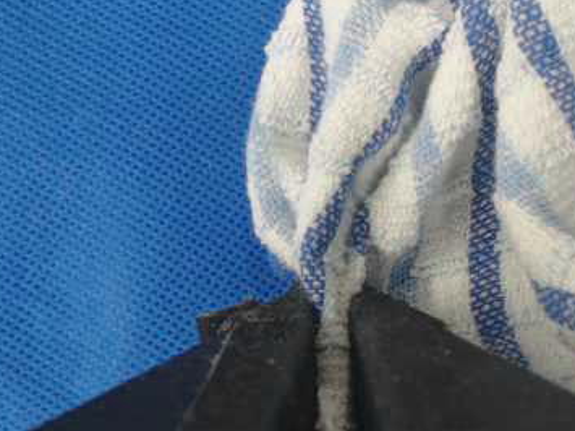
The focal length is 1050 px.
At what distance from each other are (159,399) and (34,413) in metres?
0.081

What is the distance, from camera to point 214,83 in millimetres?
172

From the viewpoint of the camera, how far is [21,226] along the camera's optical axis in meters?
0.174

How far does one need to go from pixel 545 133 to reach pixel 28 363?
0.090 metres

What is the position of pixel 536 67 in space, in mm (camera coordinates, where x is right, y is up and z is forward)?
(37, 22, 157)

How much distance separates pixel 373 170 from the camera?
0.160m

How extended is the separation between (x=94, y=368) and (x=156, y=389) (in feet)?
0.238

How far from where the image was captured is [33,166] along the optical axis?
17.5 cm

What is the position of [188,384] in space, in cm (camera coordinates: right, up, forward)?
(-1.0, -1.7, 10.3)

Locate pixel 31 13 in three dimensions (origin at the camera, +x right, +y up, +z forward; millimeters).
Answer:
(-42, 33, 176)

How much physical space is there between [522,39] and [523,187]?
0.87 inches

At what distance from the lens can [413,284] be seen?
0.542 ft

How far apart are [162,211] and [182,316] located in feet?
0.057

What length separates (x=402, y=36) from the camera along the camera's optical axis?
0.162 m

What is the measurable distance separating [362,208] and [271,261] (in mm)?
17

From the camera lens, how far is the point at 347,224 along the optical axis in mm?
158

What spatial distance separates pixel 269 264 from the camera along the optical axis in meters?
0.168

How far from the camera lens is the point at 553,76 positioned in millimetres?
157
